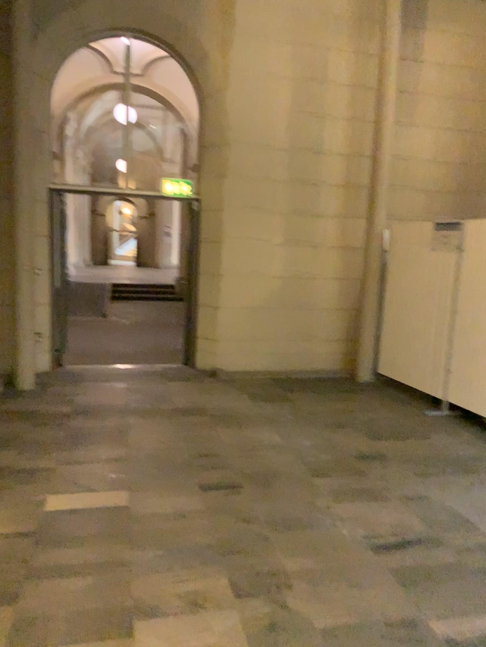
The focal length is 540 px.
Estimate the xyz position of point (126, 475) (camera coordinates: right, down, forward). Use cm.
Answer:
(-79, 109, 367)

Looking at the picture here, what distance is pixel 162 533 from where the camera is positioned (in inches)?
117

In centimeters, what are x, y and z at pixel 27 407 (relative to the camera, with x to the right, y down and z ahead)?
(-198, 84, 495)

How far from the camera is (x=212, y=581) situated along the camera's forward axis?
2.56 m

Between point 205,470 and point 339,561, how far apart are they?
130cm

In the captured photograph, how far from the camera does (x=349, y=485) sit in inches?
145

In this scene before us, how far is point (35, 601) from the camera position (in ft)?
7.77

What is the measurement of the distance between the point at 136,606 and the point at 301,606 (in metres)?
0.73

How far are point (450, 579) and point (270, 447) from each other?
1.83 meters

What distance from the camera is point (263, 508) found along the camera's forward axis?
3.31 metres

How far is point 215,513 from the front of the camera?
3.22 meters

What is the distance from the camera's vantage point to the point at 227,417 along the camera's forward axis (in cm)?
494

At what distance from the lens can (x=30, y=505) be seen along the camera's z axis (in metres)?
3.20

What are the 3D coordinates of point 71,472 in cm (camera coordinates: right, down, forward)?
(-117, 107, 367)

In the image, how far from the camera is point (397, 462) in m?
4.11
